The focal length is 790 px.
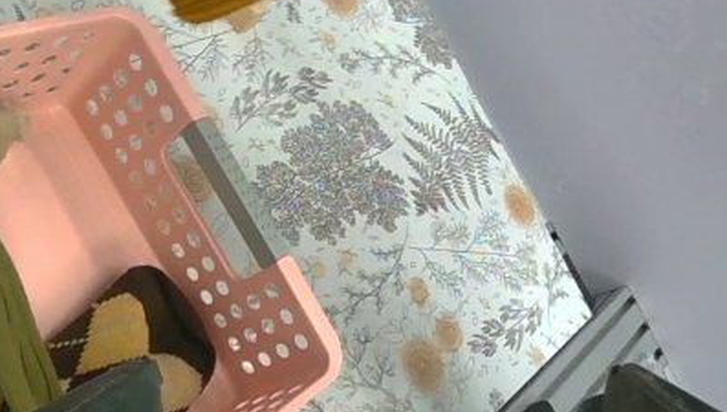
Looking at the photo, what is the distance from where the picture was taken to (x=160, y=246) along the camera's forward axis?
1.428 ft

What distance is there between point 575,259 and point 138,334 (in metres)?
0.52

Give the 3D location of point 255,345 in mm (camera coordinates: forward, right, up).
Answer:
(417, -57, -75)

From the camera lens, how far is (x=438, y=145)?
0.66m

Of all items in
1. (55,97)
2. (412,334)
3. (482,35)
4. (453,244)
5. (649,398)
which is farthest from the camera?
(482,35)

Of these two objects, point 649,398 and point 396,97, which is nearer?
point 649,398

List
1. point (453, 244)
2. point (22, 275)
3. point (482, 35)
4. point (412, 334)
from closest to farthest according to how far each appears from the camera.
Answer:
point (22, 275), point (412, 334), point (453, 244), point (482, 35)

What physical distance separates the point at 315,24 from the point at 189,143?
0.25 m

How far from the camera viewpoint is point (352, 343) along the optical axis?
1.691 feet

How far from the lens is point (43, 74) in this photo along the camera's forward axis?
39.9 cm

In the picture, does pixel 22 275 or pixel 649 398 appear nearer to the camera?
pixel 649 398

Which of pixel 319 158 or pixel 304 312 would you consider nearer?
pixel 304 312

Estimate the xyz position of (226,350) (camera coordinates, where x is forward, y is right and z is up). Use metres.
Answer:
(0.431, -0.075, -0.080)

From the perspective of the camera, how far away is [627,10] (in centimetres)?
69.8

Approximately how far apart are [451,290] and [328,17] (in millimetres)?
234

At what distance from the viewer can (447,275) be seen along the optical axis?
1.986 feet

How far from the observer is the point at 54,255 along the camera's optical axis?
40.4 cm

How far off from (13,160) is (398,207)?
0.28 meters

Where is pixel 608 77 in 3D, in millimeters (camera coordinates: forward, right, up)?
(726, 226, 116)

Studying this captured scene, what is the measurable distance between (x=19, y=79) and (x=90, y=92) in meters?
0.04

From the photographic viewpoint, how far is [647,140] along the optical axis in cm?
72.1

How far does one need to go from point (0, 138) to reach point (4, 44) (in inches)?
2.10

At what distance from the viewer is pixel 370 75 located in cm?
64.0
